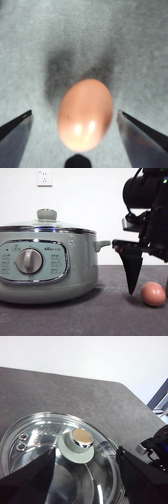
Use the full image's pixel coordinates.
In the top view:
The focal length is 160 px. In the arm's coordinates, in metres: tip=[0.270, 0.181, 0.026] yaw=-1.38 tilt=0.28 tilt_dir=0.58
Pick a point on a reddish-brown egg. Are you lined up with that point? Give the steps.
Reddish-brown egg: at (85, 114)
Spot straight below the gripper: (75, 113)
Gap right in the picture: about 0.011 m
Gap up in the picture: about 0.007 m
Picture right, in the arm's axes = (cos(yaw), sin(yaw)) = (cos(-1.38), sin(-1.38)) = (0.190, -0.982)
Picture up, in the arm's axes = (-sin(yaw), cos(yaw)) = (0.982, 0.190)
Move = gap right * picture right + gap up * picture up = 0.011 * (0.190, -0.982) + 0.007 * (0.982, 0.190) = (0.009, -0.009) m
Goal = tip + move = (0.270, 0.181) + (0.009, -0.009) = (0.279, 0.172) m
Distance to move = sqrt(0.009^2 + (-0.009)^2) = 0.013 m
Lined up (within 0.02 m)? 0.013 < 0.02, so yes
